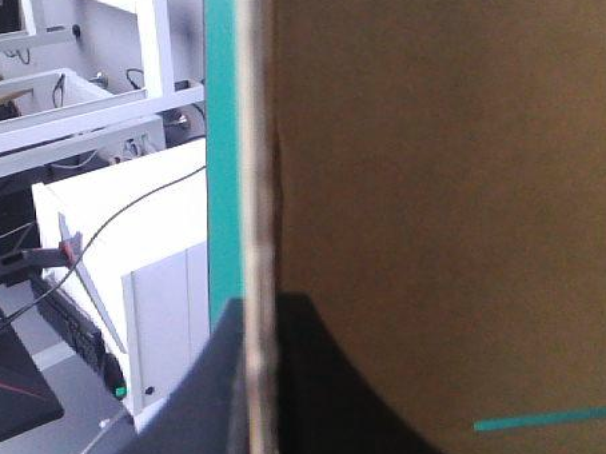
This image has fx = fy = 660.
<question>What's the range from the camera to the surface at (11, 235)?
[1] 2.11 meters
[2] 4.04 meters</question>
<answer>[1] 2.11 meters</answer>
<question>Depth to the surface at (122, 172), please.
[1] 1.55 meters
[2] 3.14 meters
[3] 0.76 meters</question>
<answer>[1] 1.55 meters</answer>
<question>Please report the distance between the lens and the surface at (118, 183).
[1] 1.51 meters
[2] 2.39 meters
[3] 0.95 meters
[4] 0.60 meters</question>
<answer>[1] 1.51 meters</answer>
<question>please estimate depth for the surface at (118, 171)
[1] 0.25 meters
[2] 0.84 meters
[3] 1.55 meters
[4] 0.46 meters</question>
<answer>[3] 1.55 meters</answer>
